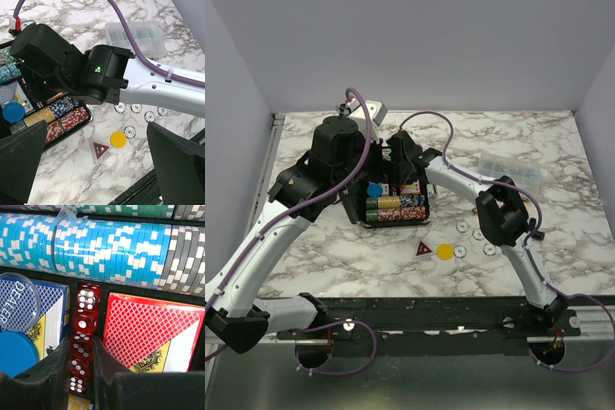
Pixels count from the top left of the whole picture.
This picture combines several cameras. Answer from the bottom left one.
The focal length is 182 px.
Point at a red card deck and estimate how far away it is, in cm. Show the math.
Location: (153, 330)
Edges: (104, 329), (196, 343)
Size in the image = sqrt((196 - 104)^2 + (343 - 329)^2) = 93 px
True size: about 6.4 cm
Depth = focal length * true size / size in the image = 182 * 6.4 / 93 = 12.5 cm
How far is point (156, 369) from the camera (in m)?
0.135
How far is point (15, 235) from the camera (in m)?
0.120
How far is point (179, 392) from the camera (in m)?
0.032
